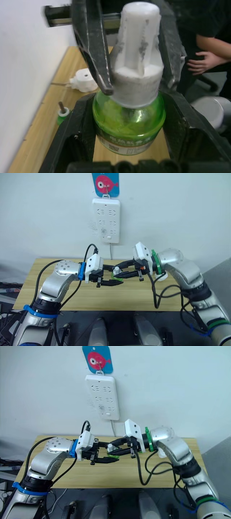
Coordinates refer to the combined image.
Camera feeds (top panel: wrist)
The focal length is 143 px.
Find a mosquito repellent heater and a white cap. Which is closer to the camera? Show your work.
Mosquito repellent heater: pixel (85, 79), depth: about 34.2 cm
White cap: pixel (139, 54), depth: about 5.5 cm
Compare the depths: 5.5 < 34.2
Closer to the camera: white cap
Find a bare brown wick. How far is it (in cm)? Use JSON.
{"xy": [62, 112], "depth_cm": 26.1}
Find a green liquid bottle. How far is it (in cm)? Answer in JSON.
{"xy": [128, 126], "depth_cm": 6.8}
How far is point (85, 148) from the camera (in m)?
0.064
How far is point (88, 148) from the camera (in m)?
0.068
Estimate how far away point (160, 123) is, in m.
0.073
